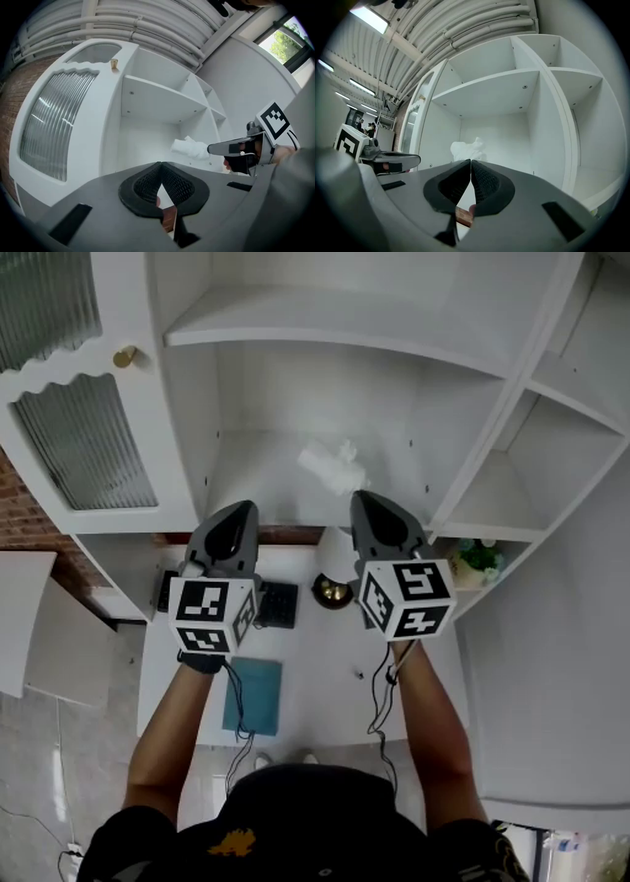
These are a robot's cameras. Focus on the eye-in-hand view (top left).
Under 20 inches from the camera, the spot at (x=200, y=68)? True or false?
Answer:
false
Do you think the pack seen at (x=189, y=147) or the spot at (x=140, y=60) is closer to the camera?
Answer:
pack seen at (x=189, y=147)
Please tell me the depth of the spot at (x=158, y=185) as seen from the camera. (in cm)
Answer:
9.2
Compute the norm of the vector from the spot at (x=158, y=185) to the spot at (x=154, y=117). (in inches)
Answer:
13.8
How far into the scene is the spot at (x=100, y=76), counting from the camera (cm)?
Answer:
12.8
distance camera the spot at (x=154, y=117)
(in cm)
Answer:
41.7
